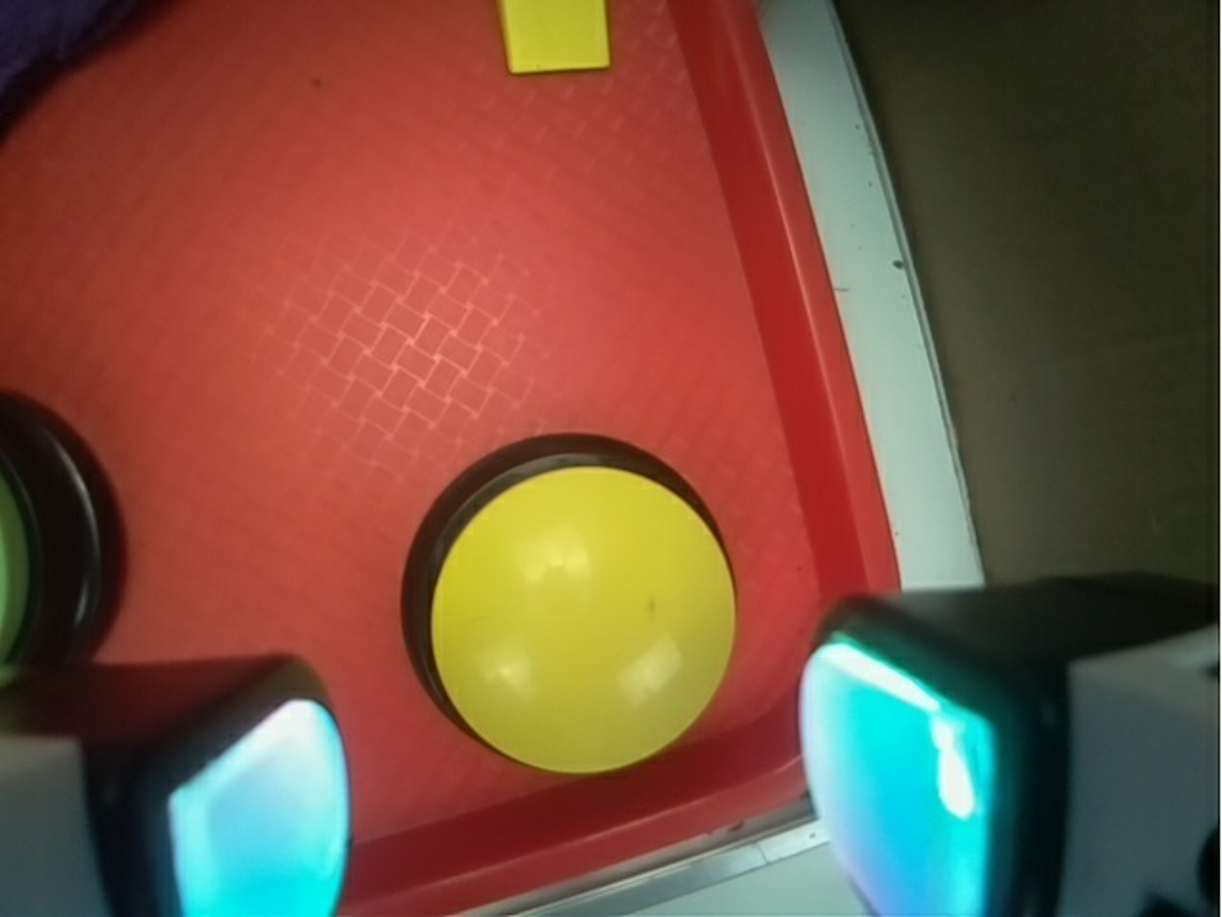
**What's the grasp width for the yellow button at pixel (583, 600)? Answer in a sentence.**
My estimate is 6.8 cm.

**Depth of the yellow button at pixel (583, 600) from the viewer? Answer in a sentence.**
I'd say 13.6 cm.

